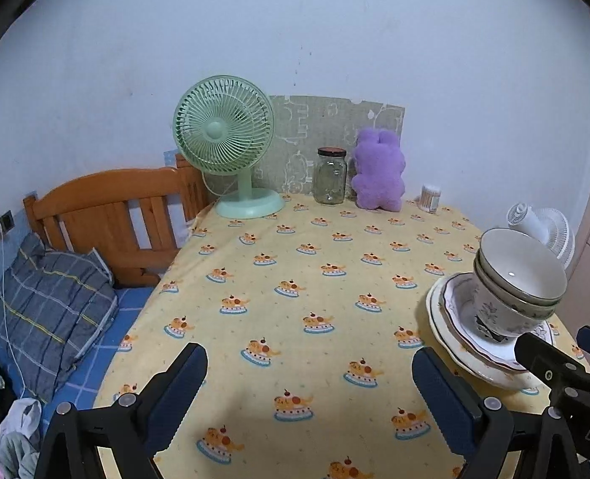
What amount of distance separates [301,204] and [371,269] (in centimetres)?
30.5

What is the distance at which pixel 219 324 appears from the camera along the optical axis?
0.30 m

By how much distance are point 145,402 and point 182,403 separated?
1.9 cm

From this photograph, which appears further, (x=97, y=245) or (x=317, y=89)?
(x=97, y=245)

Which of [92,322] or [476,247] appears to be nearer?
[476,247]

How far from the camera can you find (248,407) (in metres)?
0.21

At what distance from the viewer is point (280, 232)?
52.0 centimetres

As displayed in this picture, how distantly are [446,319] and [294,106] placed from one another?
2.007 feet

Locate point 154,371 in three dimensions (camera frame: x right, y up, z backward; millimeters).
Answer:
(-161, -141, -232)

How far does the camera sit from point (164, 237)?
78.7 cm

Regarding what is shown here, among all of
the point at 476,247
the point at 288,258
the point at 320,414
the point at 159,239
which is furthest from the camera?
the point at 159,239

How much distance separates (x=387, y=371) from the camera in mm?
239

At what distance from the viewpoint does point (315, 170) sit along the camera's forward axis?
0.66 m

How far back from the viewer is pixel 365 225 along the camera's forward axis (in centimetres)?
55.4

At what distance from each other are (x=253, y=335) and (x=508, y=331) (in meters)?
0.29

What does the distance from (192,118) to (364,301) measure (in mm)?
454

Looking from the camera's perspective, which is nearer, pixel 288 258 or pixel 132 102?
pixel 288 258

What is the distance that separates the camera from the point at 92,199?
70.6 centimetres

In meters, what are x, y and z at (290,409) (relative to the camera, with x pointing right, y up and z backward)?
(-0.006, -0.158, -0.205)

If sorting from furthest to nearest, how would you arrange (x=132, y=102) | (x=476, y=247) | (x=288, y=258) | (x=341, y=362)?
1. (x=132, y=102)
2. (x=476, y=247)
3. (x=288, y=258)
4. (x=341, y=362)

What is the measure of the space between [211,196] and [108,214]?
15.87 inches

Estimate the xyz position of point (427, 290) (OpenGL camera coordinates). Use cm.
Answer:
(20.5, -7.5, -36.0)

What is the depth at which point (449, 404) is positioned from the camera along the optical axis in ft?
0.21
